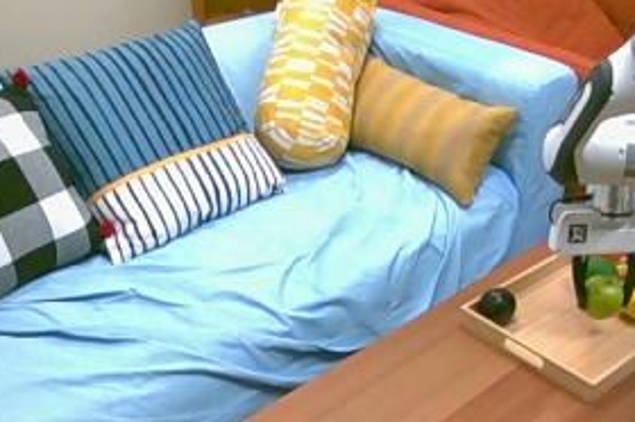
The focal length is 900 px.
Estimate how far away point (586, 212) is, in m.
1.416
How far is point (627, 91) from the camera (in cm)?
111.8
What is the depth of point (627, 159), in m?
1.277
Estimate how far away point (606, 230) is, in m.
1.433
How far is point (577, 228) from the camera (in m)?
1.425
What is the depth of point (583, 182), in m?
1.303
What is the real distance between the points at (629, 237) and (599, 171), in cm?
19.5
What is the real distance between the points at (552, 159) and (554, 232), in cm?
16.4
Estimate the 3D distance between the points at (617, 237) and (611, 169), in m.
0.183
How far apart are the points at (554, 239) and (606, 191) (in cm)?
11.0
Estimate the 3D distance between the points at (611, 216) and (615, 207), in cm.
2.2
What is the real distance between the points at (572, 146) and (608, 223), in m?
0.226
